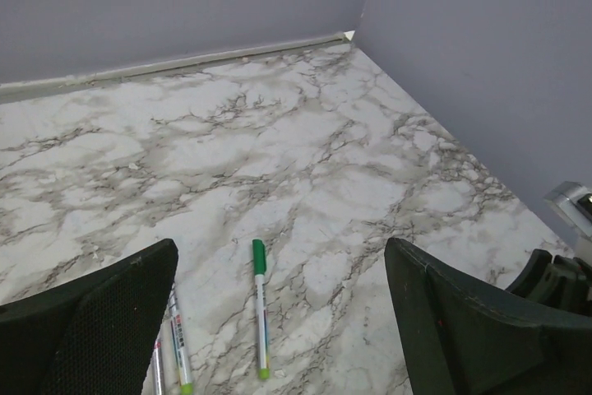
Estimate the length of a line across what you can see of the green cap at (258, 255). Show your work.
Physical size ~ 3.8 cm
Edges: (258, 239), (260, 274)
Apparent size = sqrt((260 - 258)**2 + (274 - 239)**2) = 35 px
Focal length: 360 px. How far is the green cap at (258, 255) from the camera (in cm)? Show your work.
Distance = focal length * physical size / apparent size = 360 * 3.8 / 35 = 39.1 cm
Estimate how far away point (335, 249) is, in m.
0.431
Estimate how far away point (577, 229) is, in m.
0.255
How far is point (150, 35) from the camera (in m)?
0.501
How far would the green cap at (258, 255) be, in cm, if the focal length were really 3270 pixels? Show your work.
Distance = focal length * physical size / apparent size = 3270 * 3.8 / 35 = 355.0 cm
